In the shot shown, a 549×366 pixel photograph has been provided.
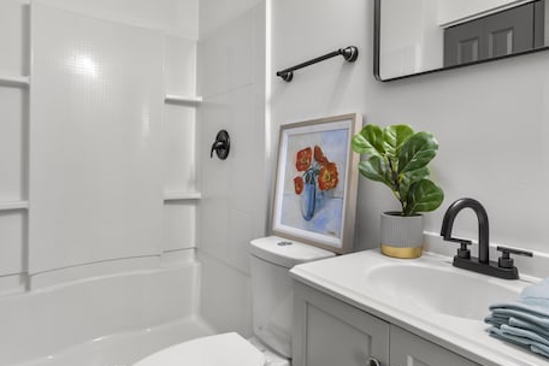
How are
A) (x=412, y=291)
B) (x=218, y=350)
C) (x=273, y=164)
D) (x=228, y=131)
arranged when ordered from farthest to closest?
(x=228, y=131) → (x=273, y=164) → (x=218, y=350) → (x=412, y=291)

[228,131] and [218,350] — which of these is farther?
[228,131]

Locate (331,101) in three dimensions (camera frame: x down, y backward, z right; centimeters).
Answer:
(-32, -138, 23)

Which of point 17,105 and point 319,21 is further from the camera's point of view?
point 17,105

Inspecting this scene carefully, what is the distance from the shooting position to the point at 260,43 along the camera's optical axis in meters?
1.73

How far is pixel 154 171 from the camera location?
221cm

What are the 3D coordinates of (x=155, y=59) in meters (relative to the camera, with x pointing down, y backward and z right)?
(-0.74, -2.16, -0.70)

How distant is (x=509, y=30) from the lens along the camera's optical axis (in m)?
0.83

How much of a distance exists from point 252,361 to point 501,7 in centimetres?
124

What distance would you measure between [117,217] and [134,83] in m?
0.77

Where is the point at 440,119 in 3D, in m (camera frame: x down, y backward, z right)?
(-0.19, -1.01, 0.49)

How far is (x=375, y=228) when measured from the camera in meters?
1.23

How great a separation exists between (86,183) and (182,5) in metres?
1.26

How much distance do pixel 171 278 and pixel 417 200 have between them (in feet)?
5.70

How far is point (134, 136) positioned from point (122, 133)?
6 centimetres

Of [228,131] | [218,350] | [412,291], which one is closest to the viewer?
[412,291]

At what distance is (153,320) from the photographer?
7.40 feet

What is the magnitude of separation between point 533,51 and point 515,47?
45 mm

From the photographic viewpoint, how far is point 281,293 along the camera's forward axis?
128cm

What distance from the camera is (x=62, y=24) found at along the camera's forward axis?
75.0 inches

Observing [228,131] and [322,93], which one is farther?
[228,131]

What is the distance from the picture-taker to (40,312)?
1960 millimetres

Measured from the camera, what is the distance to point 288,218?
1523 mm
